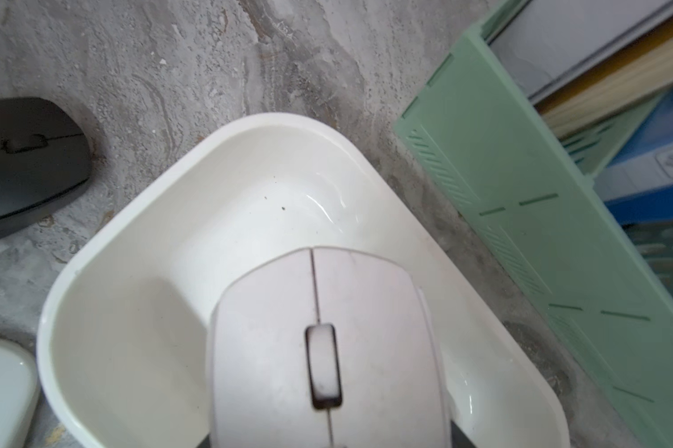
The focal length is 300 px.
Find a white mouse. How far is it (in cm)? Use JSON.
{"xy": [330, 424], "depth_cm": 6.9}
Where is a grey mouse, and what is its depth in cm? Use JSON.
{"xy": [9, 154], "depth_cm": 15.3}
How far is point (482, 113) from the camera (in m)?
0.147
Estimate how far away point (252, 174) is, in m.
0.173
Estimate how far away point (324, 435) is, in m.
0.068
